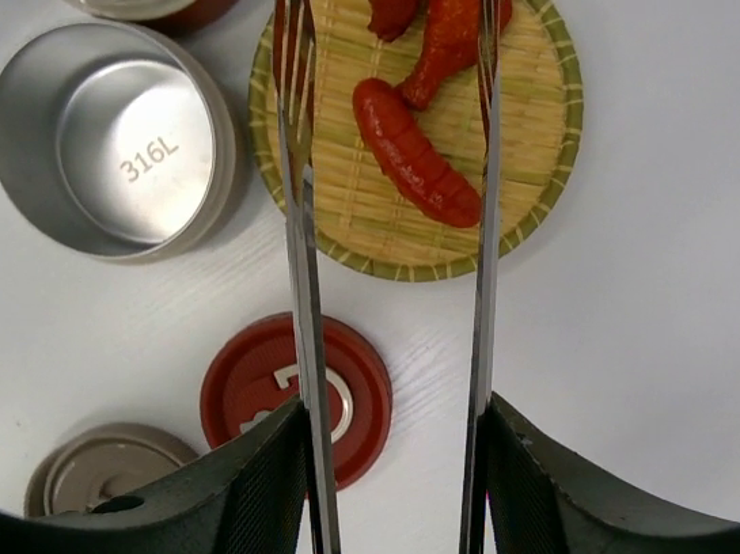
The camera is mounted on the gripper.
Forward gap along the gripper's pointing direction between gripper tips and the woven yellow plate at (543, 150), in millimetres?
Only counting the approach direction, the woven yellow plate at (543, 150) is forward of the fingertip plane by 185 millimetres.
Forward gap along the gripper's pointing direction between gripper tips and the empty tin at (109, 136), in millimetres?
Only counting the approach direction, the empty tin at (109, 136) is forward of the fingertip plane by 197 millimetres.
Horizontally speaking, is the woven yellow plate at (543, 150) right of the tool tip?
yes
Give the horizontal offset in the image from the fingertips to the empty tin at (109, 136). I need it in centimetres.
The left/right displacement of the empty tin at (109, 136) relative to the tool tip is 16.5 centimetres left.
